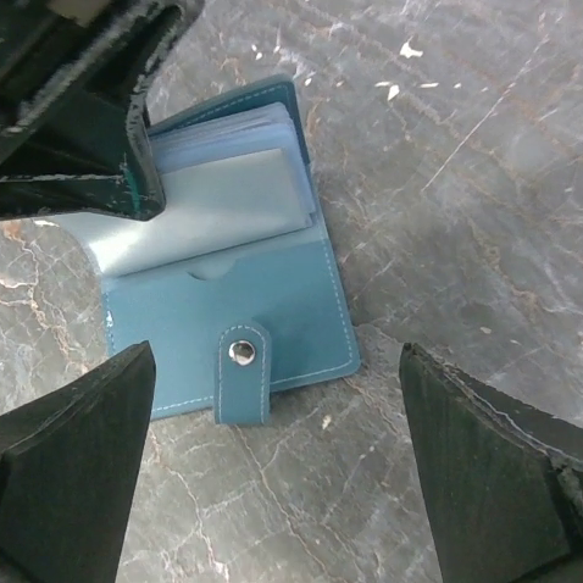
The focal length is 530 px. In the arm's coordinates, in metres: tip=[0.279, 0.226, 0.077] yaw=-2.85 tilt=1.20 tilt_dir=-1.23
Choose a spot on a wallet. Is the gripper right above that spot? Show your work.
Wallet: pixel (221, 283)
Going straight down, the gripper lands at: (297, 386)
Gap right in the image ≈ -0.033 m
Gap up in the image ≈ 0.044 m
Image right, in the arm's axes = (cos(yaw), sin(yaw)) = (cos(-2.85), sin(-2.85)) = (-0.958, -0.287)
Image up, in the arm's axes = (-sin(yaw), cos(yaw)) = (0.287, -0.958)
Move = gap right · image right + gap up · image up = -0.033 · (-0.958, -0.287) + 0.044 · (0.287, -0.958) = (0.044, -0.033) m
Target = tip + move = (0.279, 0.226) + (0.044, -0.033) = (0.323, 0.193) m
Distance to move = √(0.044² + (-0.033)²) = 0.055 m
Lined up (within 0.02 m)? 0.055 ≥ 0.02, so no
